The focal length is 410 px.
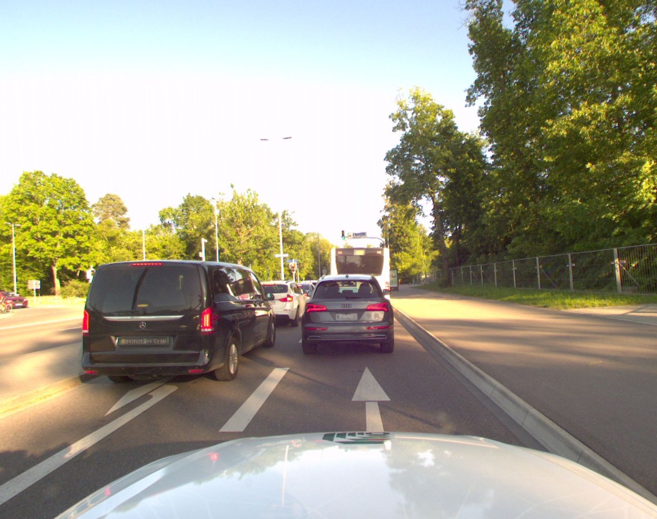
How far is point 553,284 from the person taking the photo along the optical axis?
2331 cm

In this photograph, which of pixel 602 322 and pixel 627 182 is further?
pixel 627 182

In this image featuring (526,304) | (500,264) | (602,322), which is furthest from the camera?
(500,264)

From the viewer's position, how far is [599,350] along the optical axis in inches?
256

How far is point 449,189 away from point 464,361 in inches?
1424

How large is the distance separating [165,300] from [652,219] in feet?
63.6

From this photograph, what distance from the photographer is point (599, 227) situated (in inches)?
735

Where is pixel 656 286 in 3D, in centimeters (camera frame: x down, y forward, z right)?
(103, 1537, 1285)

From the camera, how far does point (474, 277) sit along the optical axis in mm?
39417

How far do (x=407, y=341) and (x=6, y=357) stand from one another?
8781mm

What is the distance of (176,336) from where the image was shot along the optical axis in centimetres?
559

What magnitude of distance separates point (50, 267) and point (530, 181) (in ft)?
246

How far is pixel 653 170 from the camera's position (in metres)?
15.6

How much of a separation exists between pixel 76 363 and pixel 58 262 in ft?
237

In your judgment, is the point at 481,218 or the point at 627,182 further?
the point at 481,218

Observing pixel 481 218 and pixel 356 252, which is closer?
pixel 356 252

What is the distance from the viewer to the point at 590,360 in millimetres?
5890

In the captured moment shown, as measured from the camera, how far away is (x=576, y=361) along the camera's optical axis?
587 cm

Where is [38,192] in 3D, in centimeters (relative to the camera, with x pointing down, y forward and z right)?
(-1050, 6917, -4612)

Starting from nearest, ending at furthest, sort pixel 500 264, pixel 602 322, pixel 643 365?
pixel 643 365 < pixel 602 322 < pixel 500 264

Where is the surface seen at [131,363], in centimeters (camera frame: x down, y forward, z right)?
(138, 560, -261)

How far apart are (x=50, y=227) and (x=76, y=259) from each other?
6387mm

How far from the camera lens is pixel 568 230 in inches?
754
